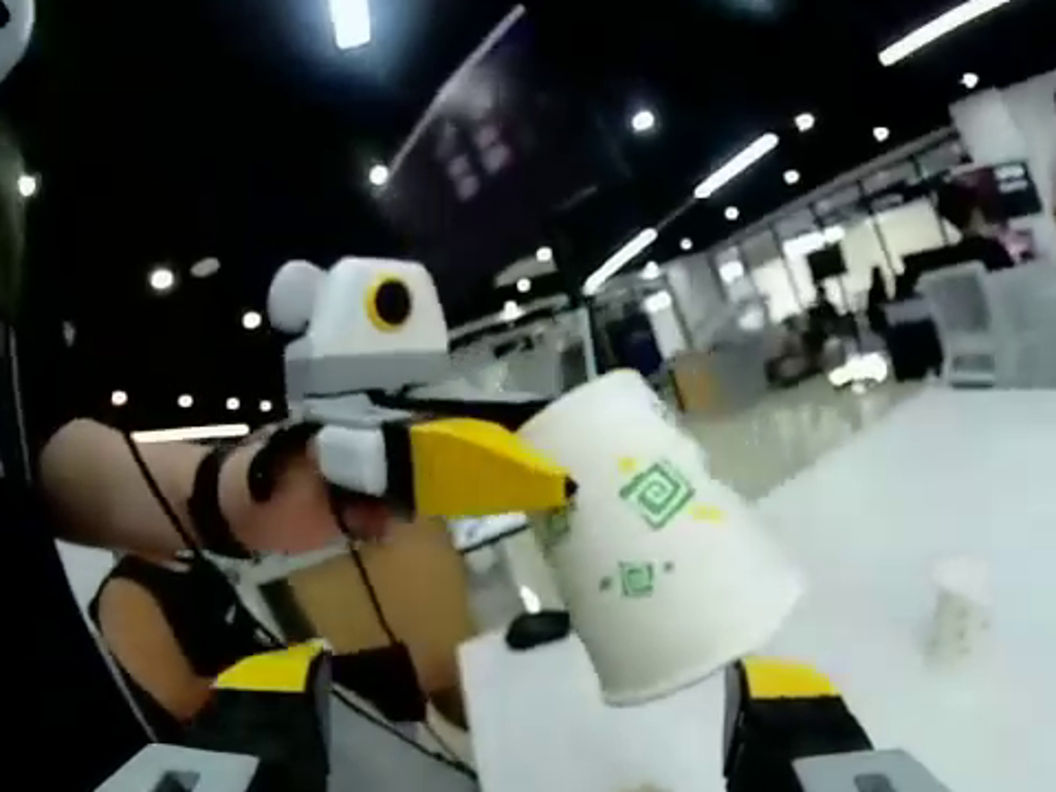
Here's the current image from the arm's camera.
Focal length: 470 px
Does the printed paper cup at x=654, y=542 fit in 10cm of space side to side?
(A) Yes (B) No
(A)
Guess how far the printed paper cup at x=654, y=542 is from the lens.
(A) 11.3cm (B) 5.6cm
(A)
